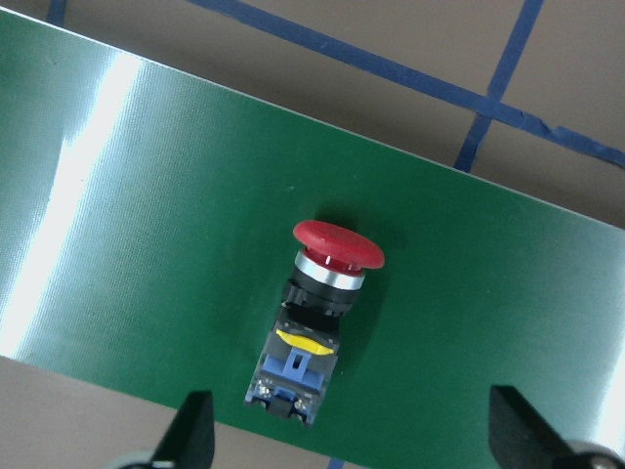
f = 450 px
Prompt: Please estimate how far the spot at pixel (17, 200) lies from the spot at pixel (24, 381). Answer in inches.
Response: 6.3 inches

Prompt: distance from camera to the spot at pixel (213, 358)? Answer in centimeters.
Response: 21.3 centimeters

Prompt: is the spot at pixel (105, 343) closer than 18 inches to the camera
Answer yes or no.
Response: yes

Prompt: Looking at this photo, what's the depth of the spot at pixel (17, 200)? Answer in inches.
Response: 7.8 inches

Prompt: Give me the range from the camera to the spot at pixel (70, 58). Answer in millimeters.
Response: 187 millimeters

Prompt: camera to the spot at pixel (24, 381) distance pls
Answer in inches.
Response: 11.6 inches

